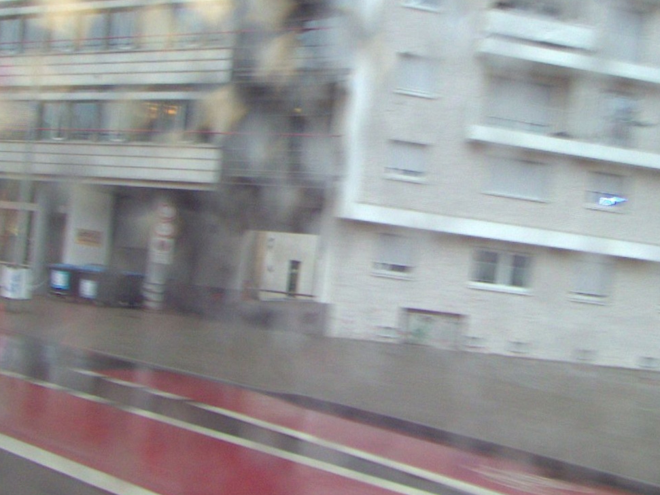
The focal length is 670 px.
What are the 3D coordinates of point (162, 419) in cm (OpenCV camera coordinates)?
(-596, 598, 2435)

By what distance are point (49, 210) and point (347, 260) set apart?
12879 mm

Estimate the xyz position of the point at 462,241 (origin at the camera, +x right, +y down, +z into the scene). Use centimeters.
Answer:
(460, -21, 2290)

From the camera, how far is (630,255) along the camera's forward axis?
22.5m

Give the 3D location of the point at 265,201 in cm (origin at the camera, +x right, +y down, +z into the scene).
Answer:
(-224, -153, 2473)

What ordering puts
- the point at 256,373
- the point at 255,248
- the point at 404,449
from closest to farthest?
1. the point at 256,373
2. the point at 404,449
3. the point at 255,248

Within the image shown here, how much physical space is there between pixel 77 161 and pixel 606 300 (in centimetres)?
2004

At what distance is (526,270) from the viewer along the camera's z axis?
23.2 metres

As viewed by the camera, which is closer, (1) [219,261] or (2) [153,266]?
(2) [153,266]

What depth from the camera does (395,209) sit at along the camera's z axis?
2232 centimetres

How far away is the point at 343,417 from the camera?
31.1 feet

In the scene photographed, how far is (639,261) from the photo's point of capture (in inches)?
908

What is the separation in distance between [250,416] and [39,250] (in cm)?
2174

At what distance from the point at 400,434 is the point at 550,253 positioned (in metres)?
15.9

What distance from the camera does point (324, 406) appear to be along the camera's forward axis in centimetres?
1004

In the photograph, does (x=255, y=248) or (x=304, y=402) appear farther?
(x=255, y=248)

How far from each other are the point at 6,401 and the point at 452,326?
1671cm

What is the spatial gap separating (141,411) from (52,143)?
1041cm

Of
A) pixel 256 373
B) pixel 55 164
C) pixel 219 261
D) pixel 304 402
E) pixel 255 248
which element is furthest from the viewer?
pixel 255 248

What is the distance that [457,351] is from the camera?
2247 centimetres

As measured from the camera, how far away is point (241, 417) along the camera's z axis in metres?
8.49

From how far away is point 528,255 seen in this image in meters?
23.2
